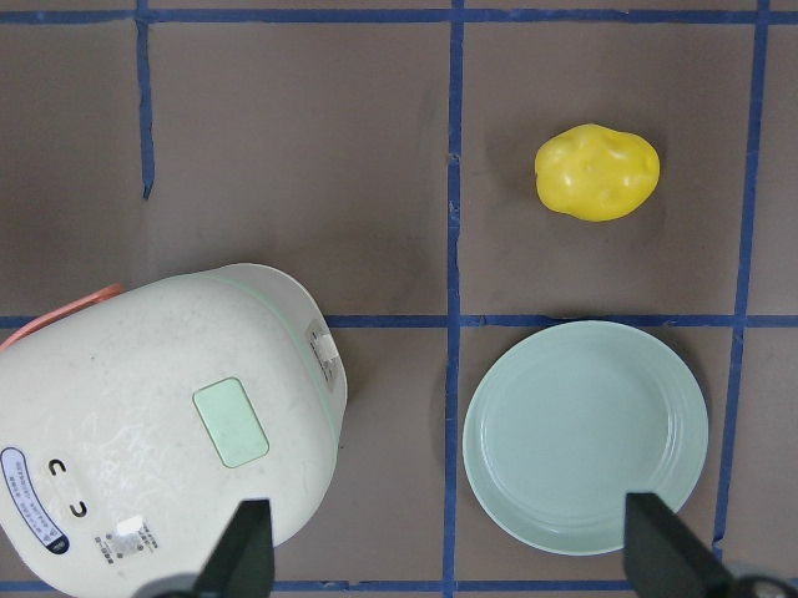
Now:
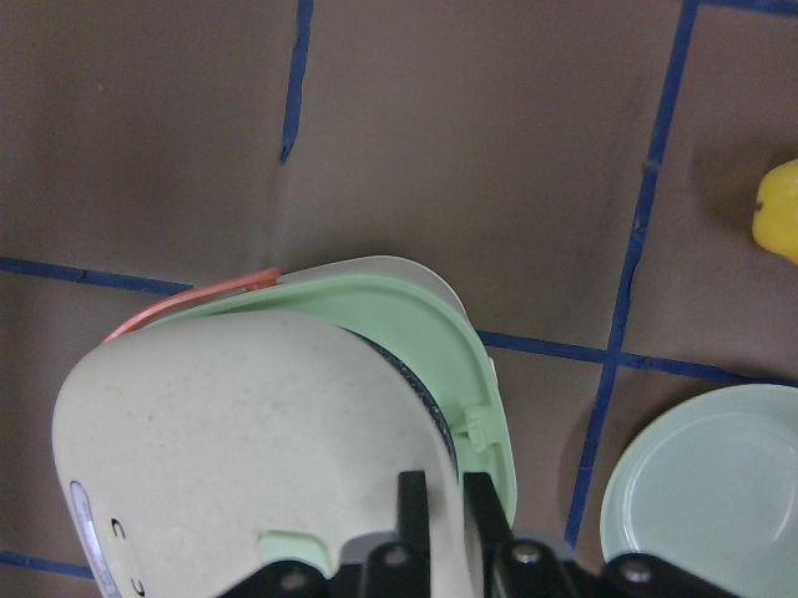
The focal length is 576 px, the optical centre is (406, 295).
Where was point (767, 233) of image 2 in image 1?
[546, 196]
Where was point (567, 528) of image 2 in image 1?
[446, 473]
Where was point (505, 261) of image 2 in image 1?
[349, 253]
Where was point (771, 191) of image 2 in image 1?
[540, 162]
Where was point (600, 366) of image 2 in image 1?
[445, 330]
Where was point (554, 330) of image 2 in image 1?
[401, 306]
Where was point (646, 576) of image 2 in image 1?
on the gripper
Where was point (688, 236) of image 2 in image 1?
[494, 209]
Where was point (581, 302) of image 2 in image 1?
[418, 278]
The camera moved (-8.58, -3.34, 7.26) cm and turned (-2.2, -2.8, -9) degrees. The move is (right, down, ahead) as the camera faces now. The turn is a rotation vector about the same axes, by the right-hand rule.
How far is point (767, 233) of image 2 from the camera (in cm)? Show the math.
In image 1: (546, 196)
Lens distortion: small
With the camera's turn undone = (546, 196) rotated by (2.2, 2.8, 9) degrees = (593, 198)
Shift in x = 593 - 767 = -174 px
Pixels from centre = 593 - 406 = 187 px
Depth = (focal length · move right - pixels from centre · move ahead) / shift = (576 · (-8.58) - 187 · 7.26) / (-174) = (-4942.08 - 1357.62) / (-174) = -6299.7 / (-174) = 36.2 cm
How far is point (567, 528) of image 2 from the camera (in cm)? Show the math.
In image 1: (446, 473)
Lens distortion: small
With the camera's turn undone = (446, 473) rotated by (2.2, 2.8, 9) degrees = (447, 456)
Shift in x = 447 - 567 = -120 px
Pixels from centre = 447 - 406 = 41 px
Depth = (focal length · move right - pixels from centre · move ahead) / shift = (576 · (-8.58) - 41 · 7.26) / (-120) = (-4942.08 - 297.66) / (-120) = -5239.74 / (-120) = 43.7 cm
